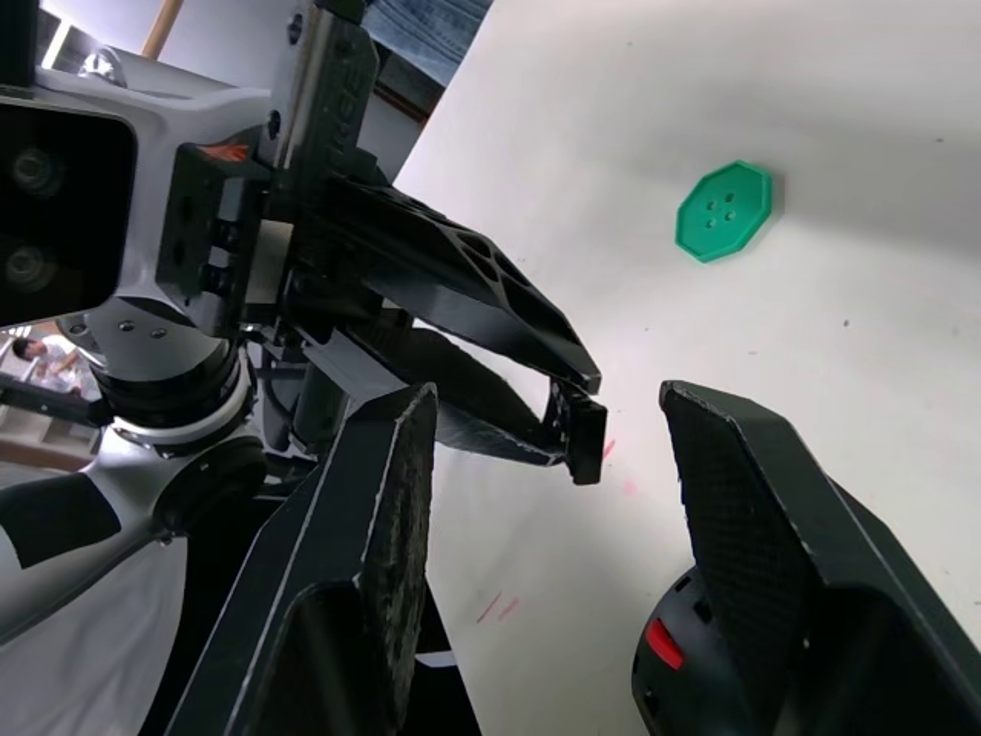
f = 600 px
Please work out how wide the green disc is. (in cm) -> 4.5 centimeters.
